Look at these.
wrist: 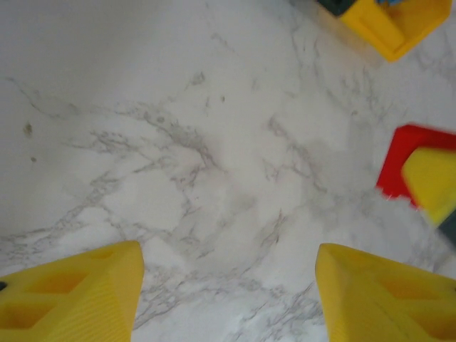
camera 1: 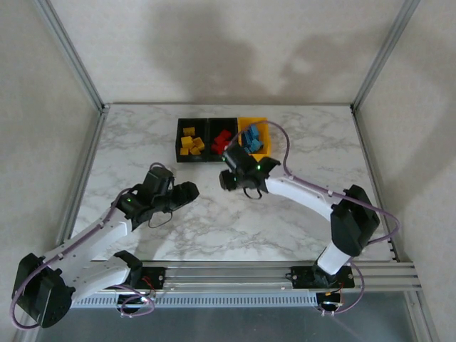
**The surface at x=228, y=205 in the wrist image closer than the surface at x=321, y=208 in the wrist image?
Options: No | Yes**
Yes

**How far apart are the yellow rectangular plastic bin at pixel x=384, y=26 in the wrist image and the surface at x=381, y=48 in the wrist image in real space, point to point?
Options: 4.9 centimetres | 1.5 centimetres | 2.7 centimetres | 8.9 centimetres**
2.7 centimetres

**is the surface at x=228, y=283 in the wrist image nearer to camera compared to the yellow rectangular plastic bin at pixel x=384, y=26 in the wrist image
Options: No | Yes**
Yes

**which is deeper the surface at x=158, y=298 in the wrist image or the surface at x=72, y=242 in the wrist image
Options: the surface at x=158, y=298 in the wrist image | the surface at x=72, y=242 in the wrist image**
the surface at x=158, y=298 in the wrist image

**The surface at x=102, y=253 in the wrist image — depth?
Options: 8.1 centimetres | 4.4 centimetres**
8.1 centimetres

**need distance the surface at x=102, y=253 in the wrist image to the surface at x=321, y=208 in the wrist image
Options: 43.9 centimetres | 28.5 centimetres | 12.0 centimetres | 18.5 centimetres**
28.5 centimetres

